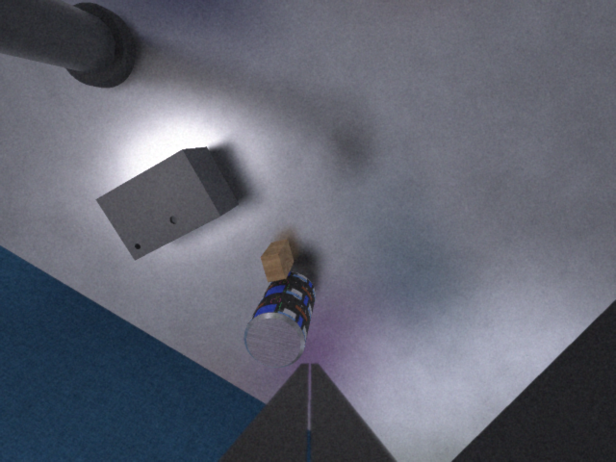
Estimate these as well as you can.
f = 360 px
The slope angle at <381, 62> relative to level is 0°.
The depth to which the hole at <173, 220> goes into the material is 0.5 cm.
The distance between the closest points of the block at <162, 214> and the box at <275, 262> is 6.5 cm.
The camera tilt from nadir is 17°.
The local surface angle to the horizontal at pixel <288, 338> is 0°.
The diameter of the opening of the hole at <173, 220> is 0.9 cm.
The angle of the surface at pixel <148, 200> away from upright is 90°.
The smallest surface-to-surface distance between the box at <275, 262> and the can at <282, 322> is 1.1 cm.
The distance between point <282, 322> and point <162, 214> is 18.7 cm.
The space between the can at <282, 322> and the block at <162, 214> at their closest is 10.7 cm.
